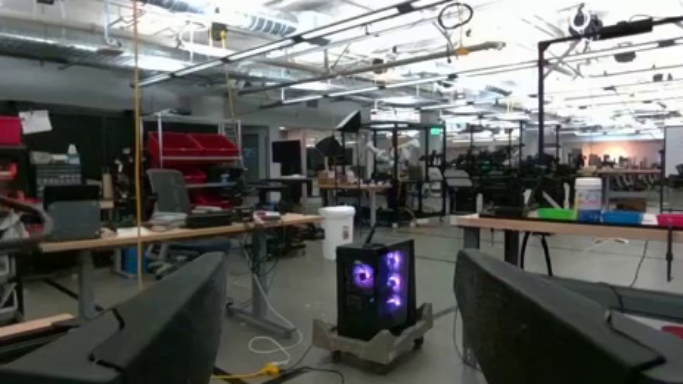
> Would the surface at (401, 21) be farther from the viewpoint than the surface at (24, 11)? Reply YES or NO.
YES
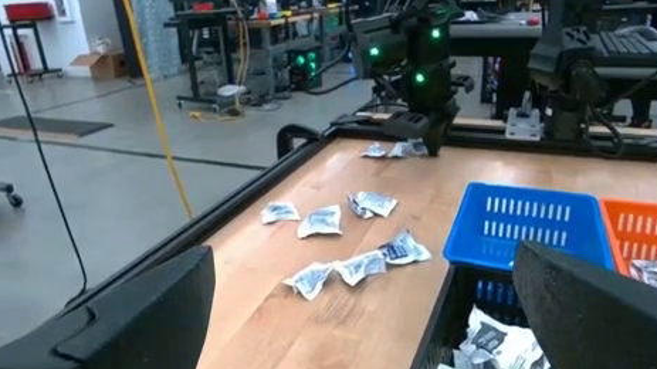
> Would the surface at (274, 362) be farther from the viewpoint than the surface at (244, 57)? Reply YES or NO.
NO
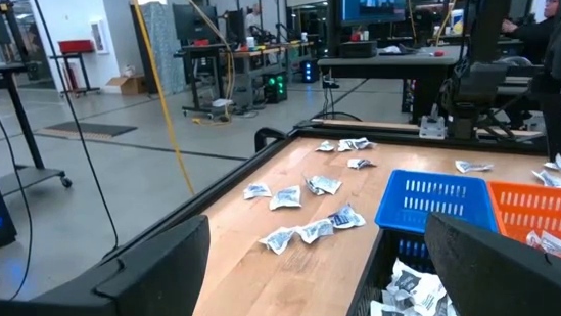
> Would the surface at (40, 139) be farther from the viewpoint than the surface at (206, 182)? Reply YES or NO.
YES
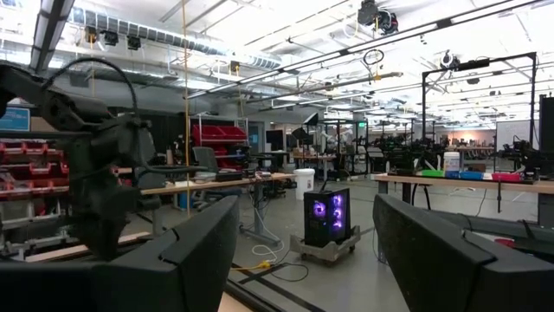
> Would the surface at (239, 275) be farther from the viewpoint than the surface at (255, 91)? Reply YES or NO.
NO
